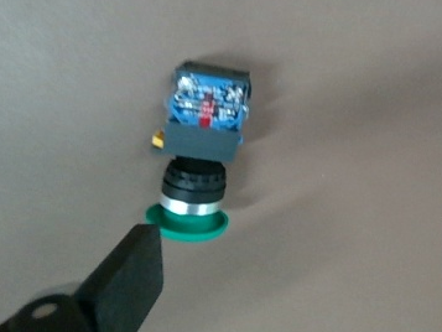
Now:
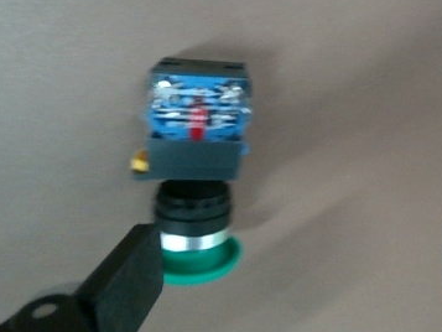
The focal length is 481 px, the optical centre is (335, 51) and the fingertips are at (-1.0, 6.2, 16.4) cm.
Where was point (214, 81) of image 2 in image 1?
[223, 82]
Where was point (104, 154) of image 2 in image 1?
[130, 131]
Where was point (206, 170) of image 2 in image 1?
[209, 152]
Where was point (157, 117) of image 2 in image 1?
[176, 105]
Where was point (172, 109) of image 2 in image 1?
[188, 101]
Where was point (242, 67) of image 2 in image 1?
[247, 74]
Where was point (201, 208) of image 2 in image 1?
[201, 182]
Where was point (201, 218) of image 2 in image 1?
[200, 190]
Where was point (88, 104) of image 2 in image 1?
[123, 90]
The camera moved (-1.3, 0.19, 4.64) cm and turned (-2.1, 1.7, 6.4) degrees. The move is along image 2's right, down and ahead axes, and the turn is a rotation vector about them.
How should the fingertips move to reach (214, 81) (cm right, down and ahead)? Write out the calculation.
Match in image 1: (223, 82)
Lens distortion: small
Without the rotation = (223, 82) rotated by (2.1, -1.7, -6.4) degrees = (211, 78)
Disparity in x = 211 - 214 = -3 px, too small to triangulate
Estimated depth ~ 16.8 cm
Right of the camera = (x - centre x) * depth / focal length = (214 - 335) * 16.8 / 481 = -4.2 cm
Down from the camera = (y - centre y) * depth / focal length = (81 - 51) * 16.8 / 481 = 1.0 cm
Offset = (right, down, depth) - fingertips = (-4.2, 1.0, 16.8) - (-1.0, 6.2, 16.4) = (-3.2, -5.2, 0.4) cm
Between the fingers? no
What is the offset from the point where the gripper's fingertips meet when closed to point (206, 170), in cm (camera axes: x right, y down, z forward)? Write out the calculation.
Match in image 1: (209, 152)
Lens distortion: small
Without the rotation = (209, 152) rotated by (2.1, -1.7, -6.4) degrees = (206, 149)
Disparity in y = 149 - 170 = -21 px
Pixels from centre = 149 - 51 = 98 px
Depth = (focal length * move down - pixels from centre * move ahead) / disparity = (481 * 0.19 - 98 * 4.64) / (-21) = (91.39 - 454.72) / (-21) = -363.33 / (-21) = 17.3 cm
Right of the camera = (x - centre x) * depth / focal length = (206 - 335) * 17.3 / 481 = -4.6 cm
Down from the camera = (y - centre y) * depth / focal length = (170 - 51) * 17.3 / 481 = 4.3 cm
Offset = (right, down, depth) - fingertips = (-4.6, 4.3, 17.3) - (-1.0, 6.2, 16.4) = (-3.6, -1.9, 0.9) cm
Between the fingers? no
